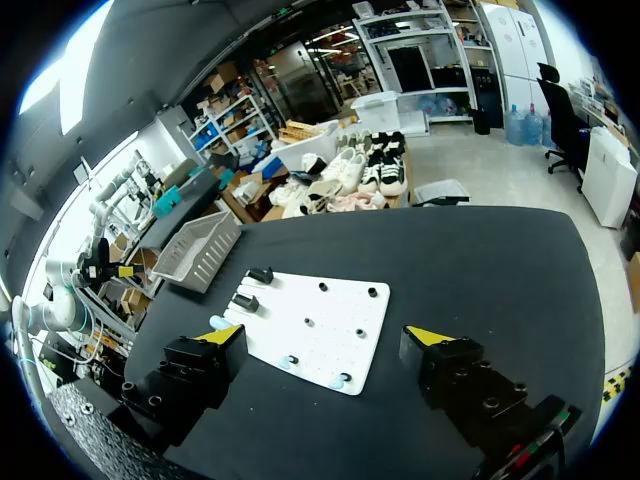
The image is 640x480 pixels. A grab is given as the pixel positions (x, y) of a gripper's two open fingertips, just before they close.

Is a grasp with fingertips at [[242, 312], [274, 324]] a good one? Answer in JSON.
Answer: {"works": false, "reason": "slips"}

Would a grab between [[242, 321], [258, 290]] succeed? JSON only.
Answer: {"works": true}

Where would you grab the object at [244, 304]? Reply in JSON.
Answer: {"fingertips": [[244, 317], [254, 292]]}

